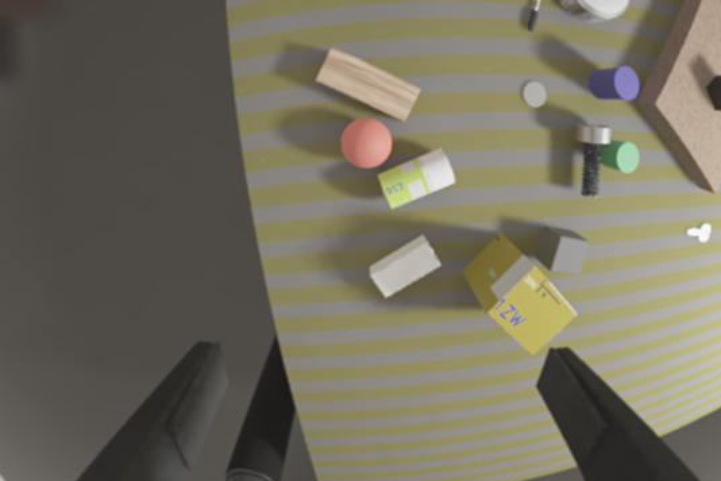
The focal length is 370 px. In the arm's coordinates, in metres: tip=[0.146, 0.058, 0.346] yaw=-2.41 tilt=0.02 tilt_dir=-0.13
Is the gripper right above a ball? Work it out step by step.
Ball: pixel (366, 143)
Going straight down, the gripper lands at: (371, 185)
Offset right in the picture: about -0.007 m
Offset up in the picture: about 0.041 m
Picture right, in the arm's axes = (cos(yaw), sin(yaw)) = (cos(-2.41), sin(-2.41)) = (-0.744, -0.668)
Picture up, in the arm's axes = (-sin(yaw), cos(yaw)) = (0.668, -0.744)
Move = offset right * picture right + offset up * picture up = -0.007 * (-0.744, -0.668) + 0.041 * (0.668, -0.744) = (0.033, -0.026) m
New position = tip + move = (0.146, 0.058) + (0.033, -0.026) = (0.179, 0.032) m
Length of the move = sqrt(0.033^2 + (-0.026)^2) = 0.042 m
Lined up (within 0.02 m)? 0.042 >= 0.02, so no
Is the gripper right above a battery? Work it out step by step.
Battery: pixel (416, 179)
Going straight down, the gripper lands at: (371, 185)
Offset right in the picture: about 0.037 m
Offset up in the picture: about 0.013 m
Picture right, in the arm's axes = (cos(yaw), sin(yaw)) = (cos(-2.41), sin(-2.41)) = (-0.744, -0.668)
Picture up, in the arm's axes = (-sin(yaw), cos(yaw)) = (0.668, -0.744)
Move = offset right * picture right + offset up * picture up = 0.037 * (-0.744, -0.668) + 0.013 * (0.668, -0.744) = (-0.019, -0.034) m
New position = tip + move = (0.146, 0.058) + (-0.019, -0.034) = (0.127, 0.024) m
Length of the move = sqrt((-0.019)^2 + (-0.034)^2) = 0.039 m
Lined up (within 0.02 m)? 0.039 >= 0.02, so no
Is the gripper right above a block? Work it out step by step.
Block: pixel (404, 266)
Going straight down, the gripper lands at: (371, 185)
Offset right in the picture: about 0.033 m
Offset up in the picture: about -0.071 m
Picture right, in the arm's axes = (cos(yaw), sin(yaw)) = (cos(-2.41), sin(-2.41)) = (-0.744, -0.668)
Picture up, in the arm's axes = (-sin(yaw), cos(yaw)) = (0.668, -0.744)
Move = offset right * picture right + offset up * picture up = 0.033 * (-0.744, -0.668) + (-0.071) * (0.668, -0.744) = (-0.072, 0.031) m
New position = tip + move = (0.146, 0.058) + (-0.072, 0.031) = (0.074, 0.089) m
Length of the move = sqrt((-0.072)^2 + 0.031^2) = 0.078 m
Lined up (within 0.02 m)? 0.078 >= 0.02, so no
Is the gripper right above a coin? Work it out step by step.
Coin: pixel (533, 93)
Going straight down, the gripper lands at: (371, 185)
Offset right in the picture: about 0.152 m
Offset up in the picture: about 0.100 m
Picture right, in the arm's axes = (cos(yaw), sin(yaw)) = (cos(-2.41), sin(-2.41)) = (-0.744, -0.668)
Picture up, in the arm's axes = (-sin(yaw), cos(yaw)) = (0.668, -0.744)
Move = offset right * picture right + offset up * picture up = 0.152 * (-0.744, -0.668) + 0.100 * (0.668, -0.744) = (-0.046, -0.176) m
New position = tip + move = (0.146, 0.058) + (-0.046, -0.176) = (0.100, -0.118) m
Length of the move = sqrt((-0.046)^2 + (-0.176)^2) = 0.182 m
Lined up (within 0.02 m)? 0.182 >= 0.02, so no
